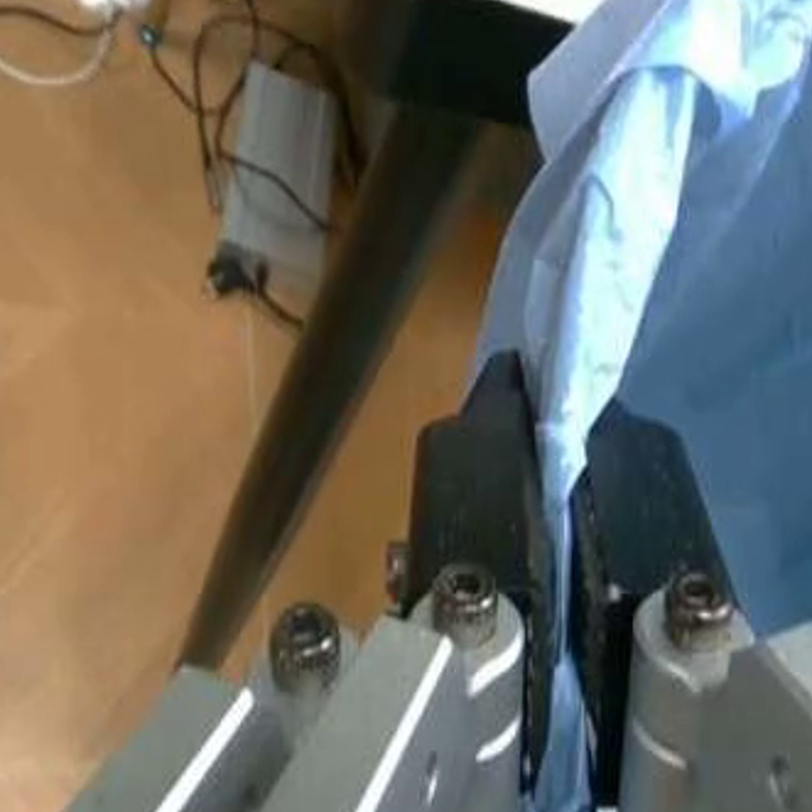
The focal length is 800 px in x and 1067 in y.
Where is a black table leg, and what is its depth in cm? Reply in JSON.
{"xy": [408, 199], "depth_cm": 36.5}
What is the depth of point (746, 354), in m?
0.201
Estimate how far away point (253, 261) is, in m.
1.054
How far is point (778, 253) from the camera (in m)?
0.183
